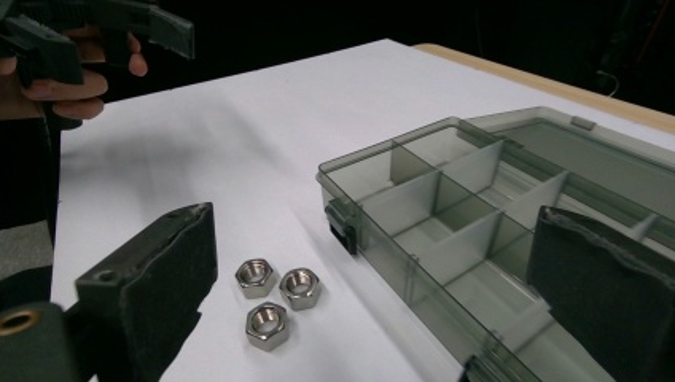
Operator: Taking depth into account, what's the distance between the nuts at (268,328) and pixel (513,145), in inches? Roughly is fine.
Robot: About 8 inches apart.
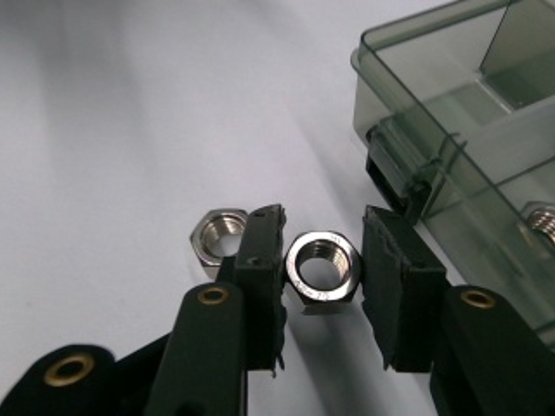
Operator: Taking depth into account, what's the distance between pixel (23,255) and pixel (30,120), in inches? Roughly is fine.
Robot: About 3 inches apart.
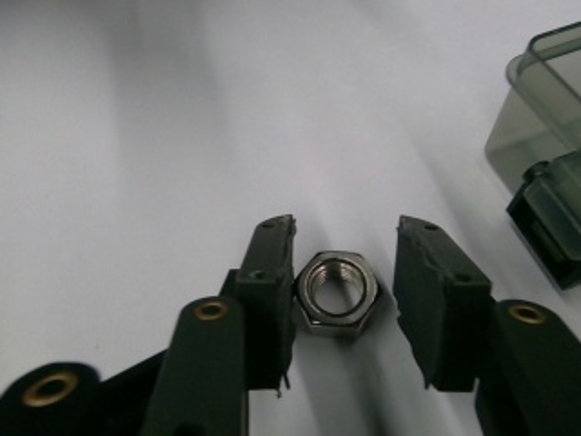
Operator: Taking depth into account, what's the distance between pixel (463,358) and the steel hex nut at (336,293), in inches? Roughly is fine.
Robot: About 2 inches apart.
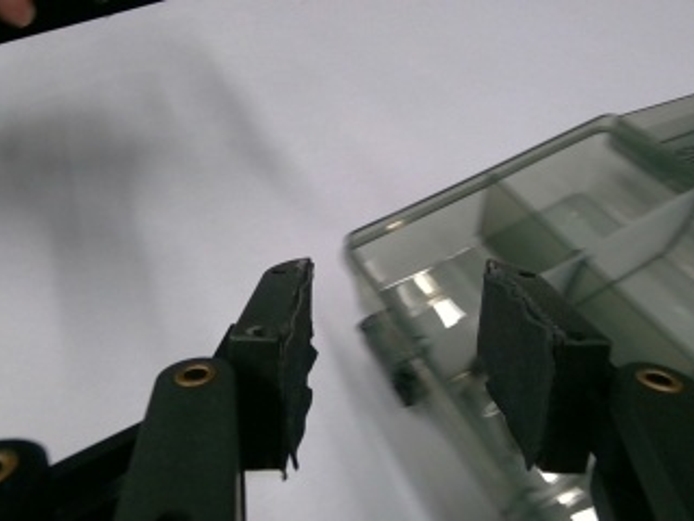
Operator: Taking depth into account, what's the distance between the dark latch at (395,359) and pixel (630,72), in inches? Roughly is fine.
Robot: About 10 inches apart.
